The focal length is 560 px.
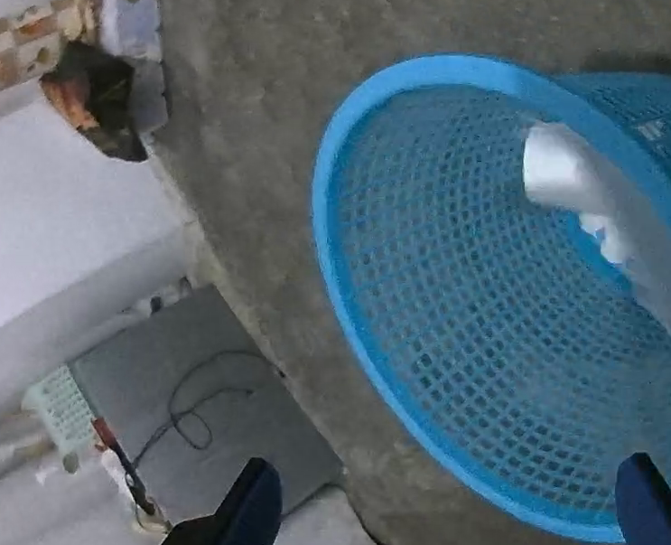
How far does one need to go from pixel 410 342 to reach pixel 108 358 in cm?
100.7

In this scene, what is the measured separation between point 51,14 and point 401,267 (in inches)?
41.91

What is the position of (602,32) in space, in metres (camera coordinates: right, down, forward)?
(0.173, -0.171, 0.322)

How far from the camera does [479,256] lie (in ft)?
1.079

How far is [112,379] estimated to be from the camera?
112.2 centimetres

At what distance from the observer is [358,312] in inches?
12.28

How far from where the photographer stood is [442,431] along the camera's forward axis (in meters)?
0.269

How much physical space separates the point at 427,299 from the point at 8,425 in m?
1.405

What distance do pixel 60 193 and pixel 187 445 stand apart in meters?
0.633

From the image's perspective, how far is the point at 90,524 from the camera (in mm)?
1207

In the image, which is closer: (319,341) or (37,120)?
(319,341)

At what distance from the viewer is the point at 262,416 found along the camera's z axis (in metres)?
1.151

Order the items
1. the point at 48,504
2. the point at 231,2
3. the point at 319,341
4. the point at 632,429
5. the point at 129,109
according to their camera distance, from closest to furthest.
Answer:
the point at 632,429 < the point at 231,2 < the point at 319,341 < the point at 129,109 < the point at 48,504

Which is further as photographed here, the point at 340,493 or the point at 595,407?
the point at 340,493

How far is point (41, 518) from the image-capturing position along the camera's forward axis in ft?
3.883

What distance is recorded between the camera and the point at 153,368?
1.150m

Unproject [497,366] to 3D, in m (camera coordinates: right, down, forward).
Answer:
(0.086, 0.050, 0.286)

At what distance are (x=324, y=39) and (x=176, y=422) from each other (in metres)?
0.831

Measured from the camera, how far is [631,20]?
30.1 centimetres

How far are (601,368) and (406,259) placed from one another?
0.414ft

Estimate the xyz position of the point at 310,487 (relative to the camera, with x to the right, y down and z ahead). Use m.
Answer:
(-0.065, 0.447, 1.108)

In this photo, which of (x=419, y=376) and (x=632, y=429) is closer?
(x=632, y=429)

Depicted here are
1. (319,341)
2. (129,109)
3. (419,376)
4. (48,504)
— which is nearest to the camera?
(419,376)
